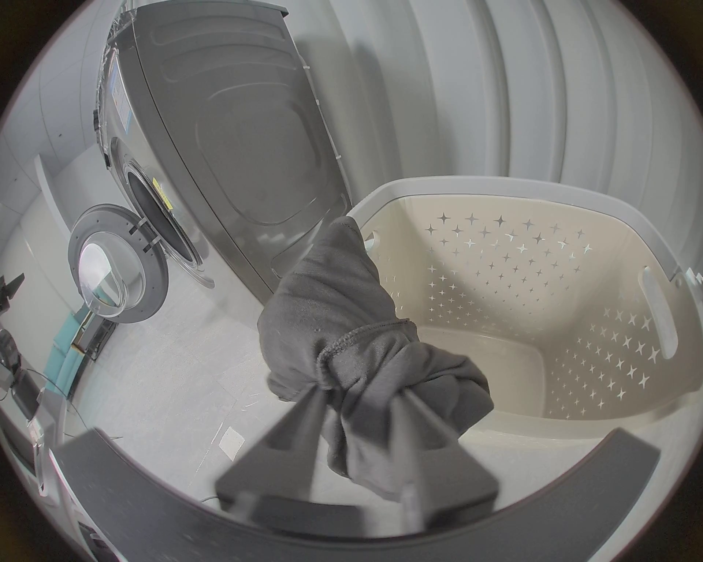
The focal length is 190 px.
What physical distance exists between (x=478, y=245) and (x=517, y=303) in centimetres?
14.8

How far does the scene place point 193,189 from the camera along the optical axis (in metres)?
0.194

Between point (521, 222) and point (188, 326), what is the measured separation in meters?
1.283

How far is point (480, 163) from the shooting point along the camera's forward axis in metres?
0.435

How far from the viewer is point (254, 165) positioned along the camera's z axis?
26.8cm

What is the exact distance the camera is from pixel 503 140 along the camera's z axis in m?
0.364

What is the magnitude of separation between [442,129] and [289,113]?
1.457 ft

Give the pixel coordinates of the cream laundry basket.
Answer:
[549, 308]

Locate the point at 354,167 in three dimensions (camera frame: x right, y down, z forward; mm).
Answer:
(10, -384, 588)

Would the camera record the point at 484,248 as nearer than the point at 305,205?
Yes

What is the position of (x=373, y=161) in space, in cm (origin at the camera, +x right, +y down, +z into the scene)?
(7.4, -41.0, 58.8)

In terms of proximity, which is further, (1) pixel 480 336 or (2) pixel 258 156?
(1) pixel 480 336

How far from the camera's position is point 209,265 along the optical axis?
0.313 metres

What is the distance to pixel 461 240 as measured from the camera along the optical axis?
267mm

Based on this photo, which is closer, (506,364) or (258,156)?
(258,156)

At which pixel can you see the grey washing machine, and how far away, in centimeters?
(219, 139), 20.5 centimeters

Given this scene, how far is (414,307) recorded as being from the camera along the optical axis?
1.319ft

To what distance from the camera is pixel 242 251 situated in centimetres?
27.6

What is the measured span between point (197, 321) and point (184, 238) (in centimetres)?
73.9

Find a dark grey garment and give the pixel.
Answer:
[352,344]
